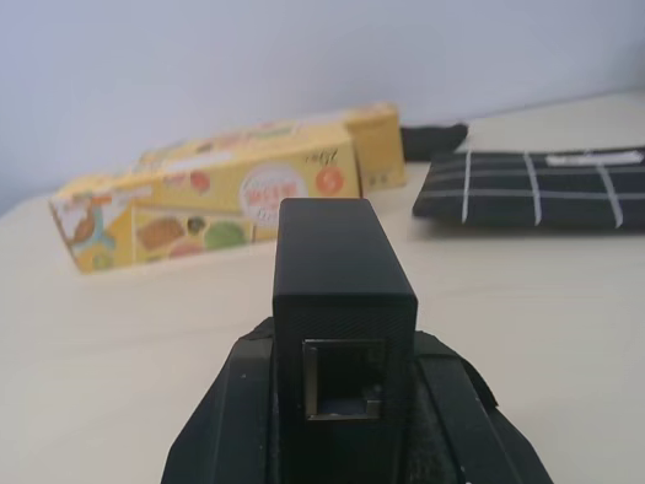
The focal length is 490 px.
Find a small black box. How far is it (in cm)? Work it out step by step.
Pixel: (344, 301)
Edge pixels: (277, 384), (410, 384)
Size in pixels = 410 − 277 = 133 px
Actual size ≈ 2.0 cm
Distance = focal length × actual size / size in pixels = 490 × 2.0 / 133 = 7.4 cm
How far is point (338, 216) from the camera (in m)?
0.101
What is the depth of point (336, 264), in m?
0.078
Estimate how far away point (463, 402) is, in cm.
6.7
